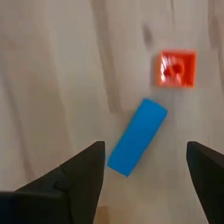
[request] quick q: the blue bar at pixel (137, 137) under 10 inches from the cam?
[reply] Yes
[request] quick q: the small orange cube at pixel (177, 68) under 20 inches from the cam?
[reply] Yes
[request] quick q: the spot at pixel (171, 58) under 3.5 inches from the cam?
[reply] No
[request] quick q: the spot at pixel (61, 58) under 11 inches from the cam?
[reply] Yes
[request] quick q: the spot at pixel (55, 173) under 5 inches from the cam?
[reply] Yes
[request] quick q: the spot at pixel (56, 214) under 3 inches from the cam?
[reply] Yes
